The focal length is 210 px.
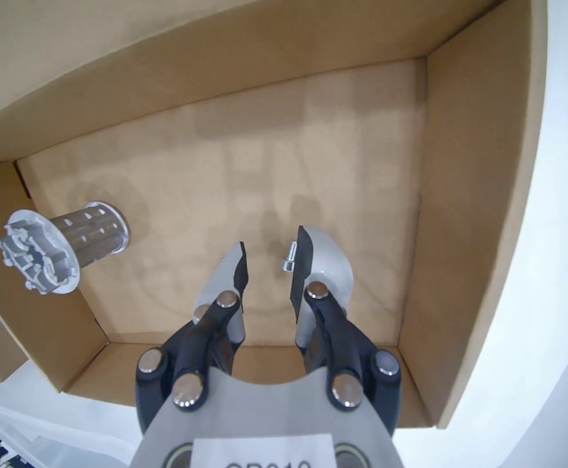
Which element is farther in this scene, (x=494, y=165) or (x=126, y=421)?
(x=126, y=421)

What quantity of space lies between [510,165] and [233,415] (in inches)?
4.55

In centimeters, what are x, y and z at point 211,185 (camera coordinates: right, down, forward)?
(-4.9, -3.2, 15.0)

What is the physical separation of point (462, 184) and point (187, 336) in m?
0.13

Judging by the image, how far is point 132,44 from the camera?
0.06 metres

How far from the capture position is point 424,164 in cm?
12.3

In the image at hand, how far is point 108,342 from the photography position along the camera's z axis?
22.7 centimetres

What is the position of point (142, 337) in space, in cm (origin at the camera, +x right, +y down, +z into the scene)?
(-14.5, 11.3, 22.0)

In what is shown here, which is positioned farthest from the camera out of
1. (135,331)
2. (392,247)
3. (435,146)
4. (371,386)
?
(135,331)

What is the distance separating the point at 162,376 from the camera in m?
0.06

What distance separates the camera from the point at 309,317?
0.09 meters

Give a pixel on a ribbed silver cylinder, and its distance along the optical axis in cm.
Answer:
[66,253], 12.0 cm

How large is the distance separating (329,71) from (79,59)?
11.2 centimetres

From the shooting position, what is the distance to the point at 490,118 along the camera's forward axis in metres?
0.07

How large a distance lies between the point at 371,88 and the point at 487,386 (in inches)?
11.16

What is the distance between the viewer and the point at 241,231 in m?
0.16

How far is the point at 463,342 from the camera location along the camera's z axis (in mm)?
98

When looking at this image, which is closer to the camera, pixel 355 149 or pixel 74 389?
pixel 355 149

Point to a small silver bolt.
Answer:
(289, 259)
